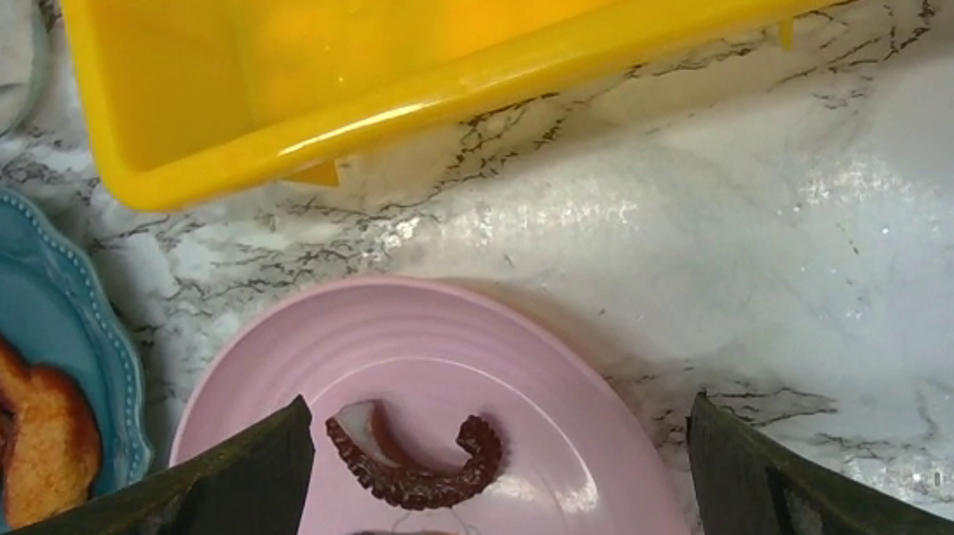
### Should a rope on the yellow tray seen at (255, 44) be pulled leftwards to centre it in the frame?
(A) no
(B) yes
(A) no

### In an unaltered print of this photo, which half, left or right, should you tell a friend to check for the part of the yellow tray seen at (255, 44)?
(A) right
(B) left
(B) left

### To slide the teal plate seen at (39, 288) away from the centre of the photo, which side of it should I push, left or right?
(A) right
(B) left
(A) right

